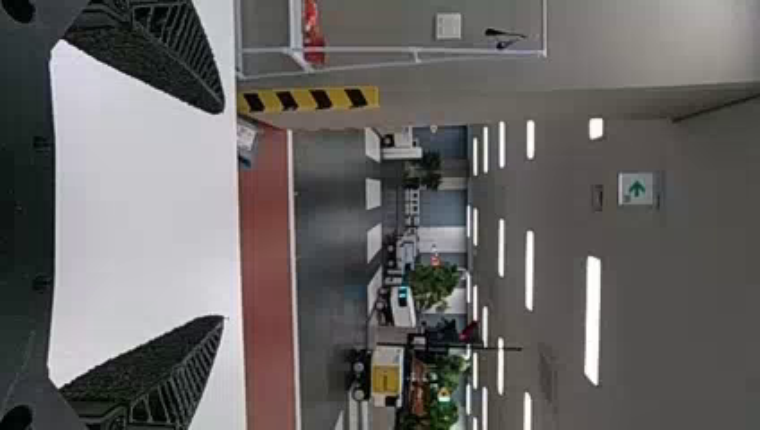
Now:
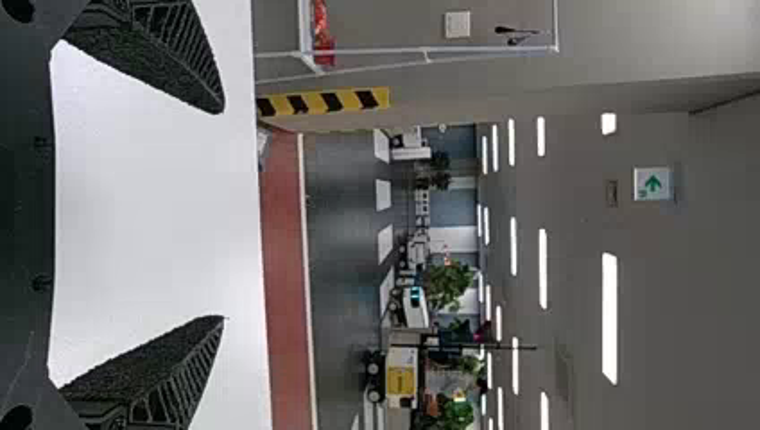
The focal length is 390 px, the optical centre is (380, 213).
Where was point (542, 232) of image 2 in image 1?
[529, 234]
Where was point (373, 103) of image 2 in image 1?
[363, 101]
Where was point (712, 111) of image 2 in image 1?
[695, 120]
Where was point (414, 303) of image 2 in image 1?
[402, 302]
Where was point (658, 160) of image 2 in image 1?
[643, 166]
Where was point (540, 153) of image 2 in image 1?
[529, 156]
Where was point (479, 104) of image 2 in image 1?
[469, 106]
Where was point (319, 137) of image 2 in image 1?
[309, 134]
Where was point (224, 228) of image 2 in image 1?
[199, 223]
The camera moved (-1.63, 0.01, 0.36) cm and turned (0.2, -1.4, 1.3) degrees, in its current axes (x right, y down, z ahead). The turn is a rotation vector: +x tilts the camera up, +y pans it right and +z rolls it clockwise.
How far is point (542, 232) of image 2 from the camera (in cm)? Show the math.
In image 1: (529, 234)
Lens distortion: small
With the camera's turn undone = (529, 234) rotated by (-0.2, 1.4, -1.3) degrees = (541, 232)
Parallax in x = 541 - 542 = -1 px, too small to triangulate
Depth by eye ≈ 612.9 cm
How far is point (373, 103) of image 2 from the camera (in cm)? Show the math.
In image 1: (363, 101)
Lens distortion: small
With the camera's turn undone = (363, 101) rotated by (-0.2, 1.4, -1.3) degrees = (370, 103)
Parallax in x = 370 - 373 = -3 px, too small to triangulate
Depth by eye ≈ 203.1 cm
